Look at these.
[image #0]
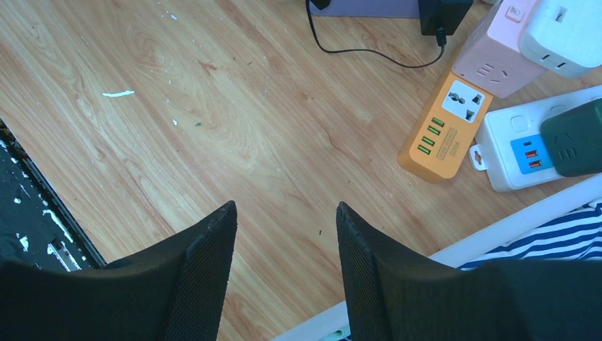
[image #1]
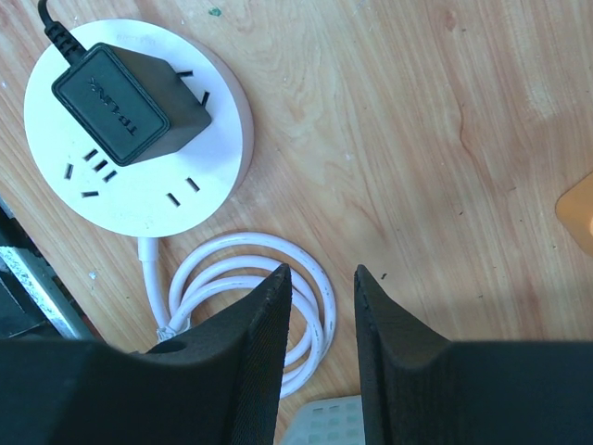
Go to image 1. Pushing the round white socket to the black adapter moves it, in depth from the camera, closer
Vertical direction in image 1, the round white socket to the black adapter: up.
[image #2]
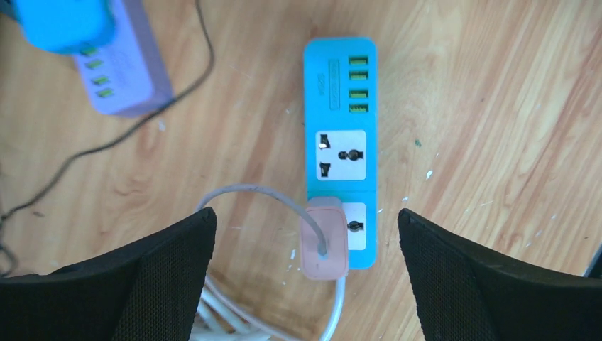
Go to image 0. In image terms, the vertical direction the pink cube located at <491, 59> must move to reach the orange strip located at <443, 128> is down.
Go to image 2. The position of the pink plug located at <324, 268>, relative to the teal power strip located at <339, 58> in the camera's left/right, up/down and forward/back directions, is 12 mm left, 131 mm down and 28 mm back.
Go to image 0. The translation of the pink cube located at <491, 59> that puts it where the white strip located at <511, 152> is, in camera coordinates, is 37 mm right, 78 mm down and 27 mm forward.
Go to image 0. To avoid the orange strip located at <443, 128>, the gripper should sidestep left.
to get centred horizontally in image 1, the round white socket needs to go right.
